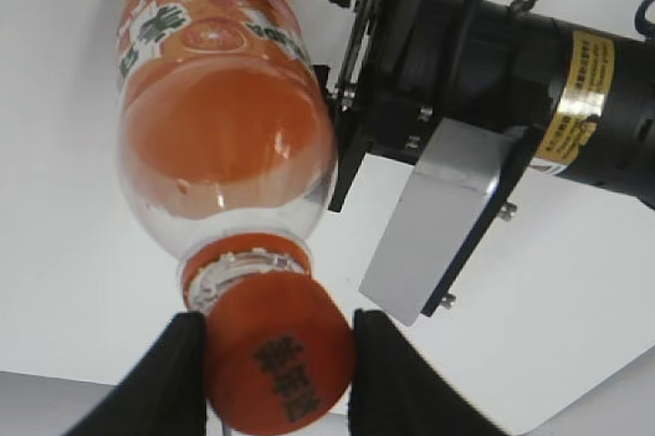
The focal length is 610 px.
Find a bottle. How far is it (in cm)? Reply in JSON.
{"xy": [224, 134], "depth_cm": 14.2}
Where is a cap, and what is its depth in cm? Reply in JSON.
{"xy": [282, 355], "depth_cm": 10.6}
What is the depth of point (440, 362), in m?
0.592
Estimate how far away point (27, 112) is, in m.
0.339
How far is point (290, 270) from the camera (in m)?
0.128
